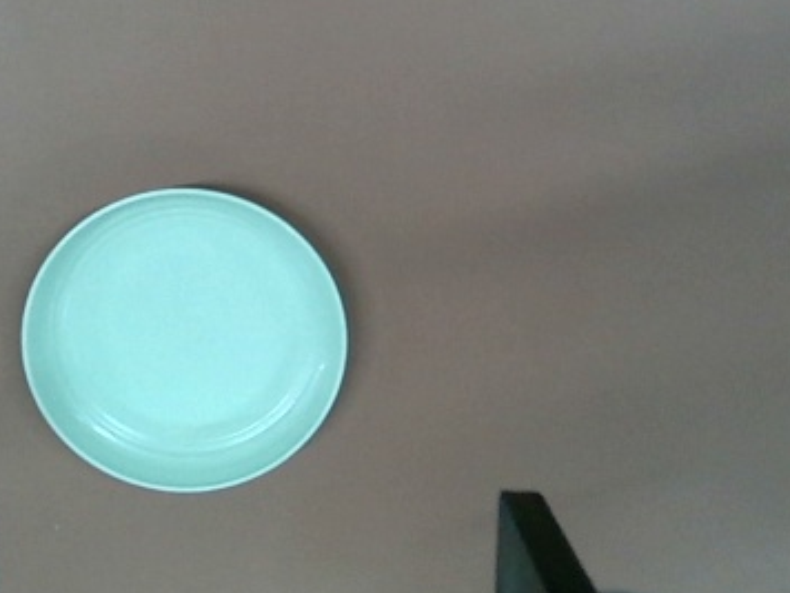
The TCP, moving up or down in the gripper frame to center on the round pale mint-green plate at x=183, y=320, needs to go 6.3 cm down.
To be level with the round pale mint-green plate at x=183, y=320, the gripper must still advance 37.8 cm.
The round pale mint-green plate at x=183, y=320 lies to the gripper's left.
